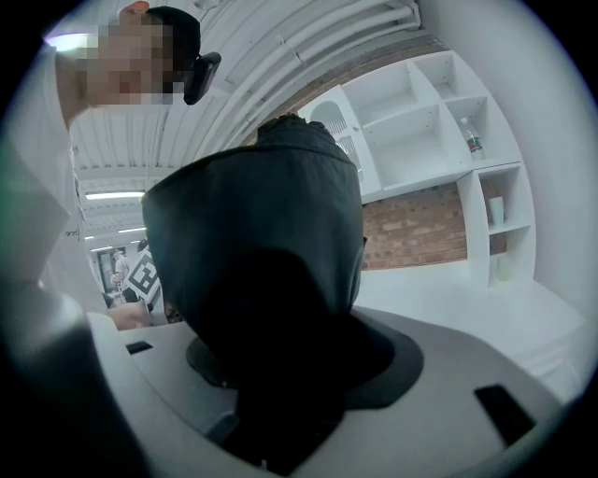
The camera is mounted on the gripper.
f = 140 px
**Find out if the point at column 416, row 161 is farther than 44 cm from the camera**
Yes.

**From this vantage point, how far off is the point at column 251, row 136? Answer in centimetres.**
147.5 cm.

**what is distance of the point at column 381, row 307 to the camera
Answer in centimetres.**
53.6 cm.

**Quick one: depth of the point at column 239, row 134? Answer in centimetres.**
144.3 cm.

